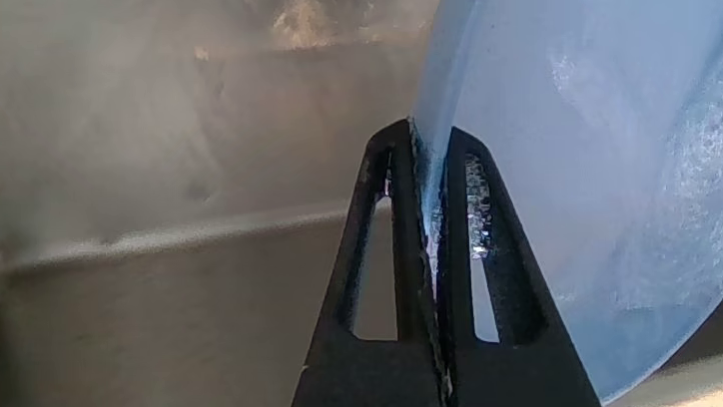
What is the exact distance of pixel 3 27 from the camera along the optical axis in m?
0.36

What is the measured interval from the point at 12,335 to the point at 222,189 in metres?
0.15

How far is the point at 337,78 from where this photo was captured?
0.43 metres

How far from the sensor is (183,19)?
15.25 inches

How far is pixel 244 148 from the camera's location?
1.406ft

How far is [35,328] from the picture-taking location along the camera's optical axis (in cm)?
37.1

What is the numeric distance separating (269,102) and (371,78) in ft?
0.23

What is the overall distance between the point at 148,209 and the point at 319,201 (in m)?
0.11

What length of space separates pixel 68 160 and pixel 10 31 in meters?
0.08

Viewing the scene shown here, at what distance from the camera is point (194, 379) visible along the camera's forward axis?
341 mm

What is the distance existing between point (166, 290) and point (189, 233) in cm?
5.0

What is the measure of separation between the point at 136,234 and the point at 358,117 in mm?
167

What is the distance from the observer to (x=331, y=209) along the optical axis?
45.8cm

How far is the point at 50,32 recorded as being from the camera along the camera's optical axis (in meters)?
0.37

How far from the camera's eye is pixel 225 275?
41.3 cm

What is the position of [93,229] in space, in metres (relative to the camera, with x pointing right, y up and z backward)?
(-0.173, -0.017, -0.417)

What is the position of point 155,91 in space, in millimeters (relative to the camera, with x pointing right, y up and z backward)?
(-127, 70, -398)

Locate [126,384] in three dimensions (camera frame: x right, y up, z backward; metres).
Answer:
(-0.121, -0.093, -0.337)
